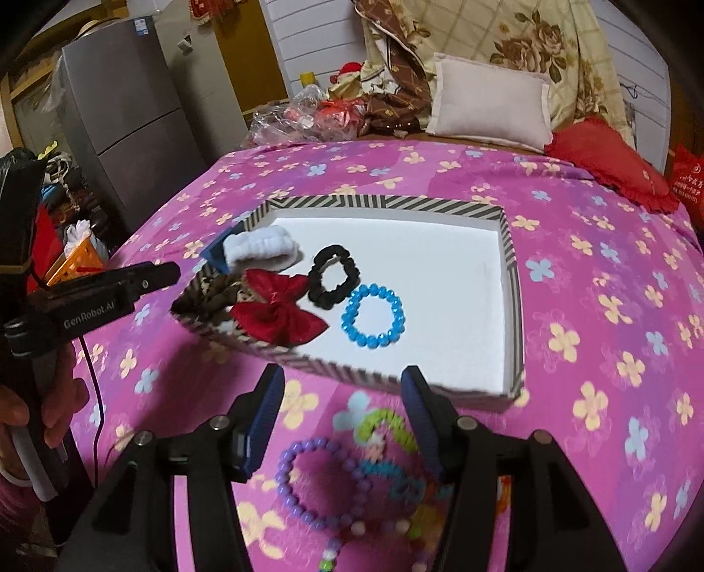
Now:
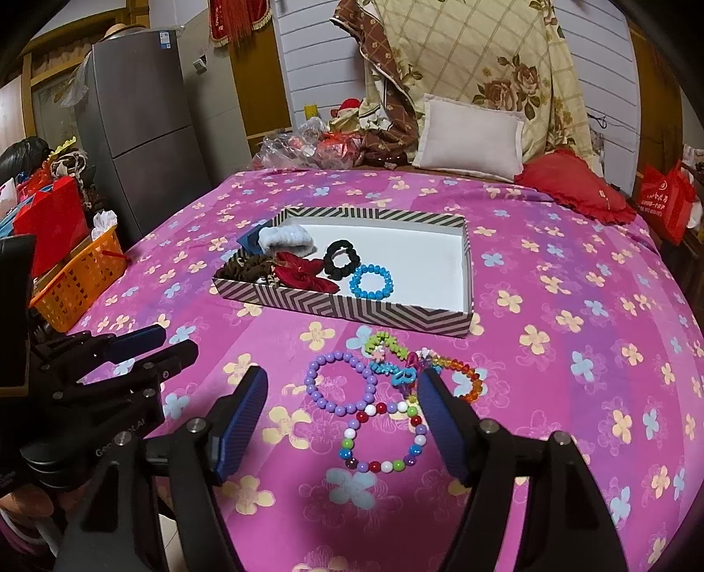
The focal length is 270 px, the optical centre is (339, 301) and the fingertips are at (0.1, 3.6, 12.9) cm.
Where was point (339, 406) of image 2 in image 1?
[319, 517]
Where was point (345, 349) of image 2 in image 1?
[331, 430]
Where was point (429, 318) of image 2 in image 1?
[457, 396]
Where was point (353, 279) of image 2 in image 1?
[348, 310]
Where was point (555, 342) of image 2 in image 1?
[613, 407]
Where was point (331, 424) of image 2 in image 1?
[309, 536]
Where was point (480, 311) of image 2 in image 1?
[526, 364]
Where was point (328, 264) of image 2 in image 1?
[314, 286]
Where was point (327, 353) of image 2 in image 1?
[306, 438]
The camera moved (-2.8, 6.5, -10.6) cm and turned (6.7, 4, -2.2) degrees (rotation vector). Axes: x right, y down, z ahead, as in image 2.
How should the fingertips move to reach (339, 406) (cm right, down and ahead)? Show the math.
Same point in image 1: (319, 517)
Lens distortion: too large to triangulate
Depth ≈ 21.9 cm
Right of the camera ≈ 0.0 cm
Down from the camera ≈ 9.0 cm
Offset = (right, down, depth) - fingertips = (0.0, 9.0, 21.9) - (0.1, 3.6, 12.9) = (-0.1, 5.4, 9.0) cm
If I closed now, would that point be between the fingertips? no
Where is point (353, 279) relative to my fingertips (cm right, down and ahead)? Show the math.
Same point in image 1: (348, 310)
Lens distortion: small
Corrected for the turn = (348, 310) rotated by (-6.7, -4, 2.2) degrees = (328, 342)
Shift in y = 342 - 279 = 63 px
Pixels from centre = 342 - 301 = 41 px
Depth = (focal length × move down - pixels from centre × move ahead) / shift = (270 × 6.5 - 41 × (-10.6)) / 63 = (1755 - (-434.6)) / 63 = 2189.6 / 63 = 34.8 cm
Right of the camera = (x - centre x) × depth / focal length = (353 - 339) × 34.8 / 270 = 1.8 cm
Down from the camera = (y - centre y) × depth / focal length = (279 - 301) × 34.8 / 270 = -2.8 cm
Offset = (right, down, depth) - fingertips = (1.8, -2.8, 34.8) - (0.1, 3.6, 12.9) = (1.7, -6.4, 21.9) cm
If I closed now, would that point be between the fingertips? no
